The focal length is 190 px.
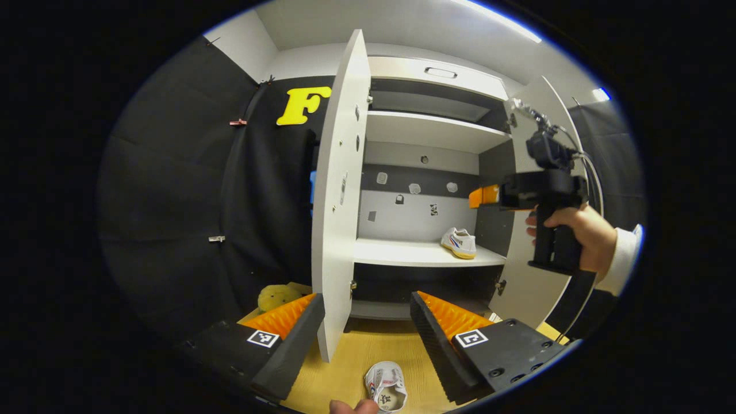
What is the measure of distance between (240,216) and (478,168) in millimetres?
1186

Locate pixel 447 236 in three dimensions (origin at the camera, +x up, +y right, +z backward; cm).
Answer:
(-11.1, 28.8, -61.2)

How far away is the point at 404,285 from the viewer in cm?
65.6

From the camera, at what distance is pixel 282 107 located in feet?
2.706

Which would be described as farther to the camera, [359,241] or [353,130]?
[359,241]

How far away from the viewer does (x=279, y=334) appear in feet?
0.253

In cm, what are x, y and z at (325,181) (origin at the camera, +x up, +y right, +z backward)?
(3.5, -4.6, -20.1)

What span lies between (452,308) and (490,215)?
2.062 feet

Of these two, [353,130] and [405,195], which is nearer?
[353,130]

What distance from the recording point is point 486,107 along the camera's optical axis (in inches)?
19.40

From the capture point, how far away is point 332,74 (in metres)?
0.825

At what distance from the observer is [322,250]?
0.682ft

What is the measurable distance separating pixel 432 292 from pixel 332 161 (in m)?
0.631

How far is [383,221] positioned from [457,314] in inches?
25.26

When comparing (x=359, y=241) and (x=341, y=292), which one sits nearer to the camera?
(x=341, y=292)

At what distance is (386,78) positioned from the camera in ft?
1.448

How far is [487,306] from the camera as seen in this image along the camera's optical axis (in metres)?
0.438

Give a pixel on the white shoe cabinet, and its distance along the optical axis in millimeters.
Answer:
(425, 131), 549 millimeters

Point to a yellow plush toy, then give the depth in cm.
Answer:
(276, 296), 52.7 cm
